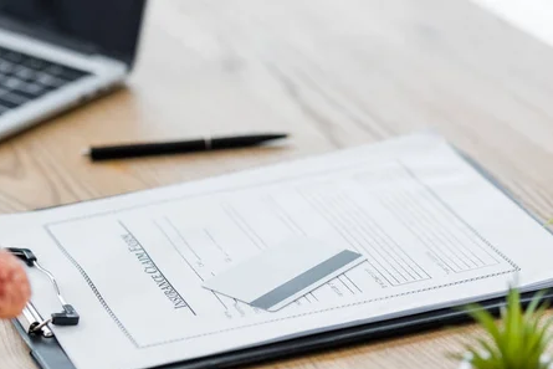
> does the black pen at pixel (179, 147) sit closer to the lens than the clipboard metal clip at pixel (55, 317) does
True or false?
False
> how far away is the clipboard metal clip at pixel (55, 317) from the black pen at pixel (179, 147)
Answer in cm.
27.0 centimetres
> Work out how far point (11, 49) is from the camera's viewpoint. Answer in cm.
141.5 centimetres
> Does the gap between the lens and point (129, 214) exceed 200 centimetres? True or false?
False
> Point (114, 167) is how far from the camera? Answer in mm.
1291 millimetres
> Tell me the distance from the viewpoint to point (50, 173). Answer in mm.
1283 millimetres
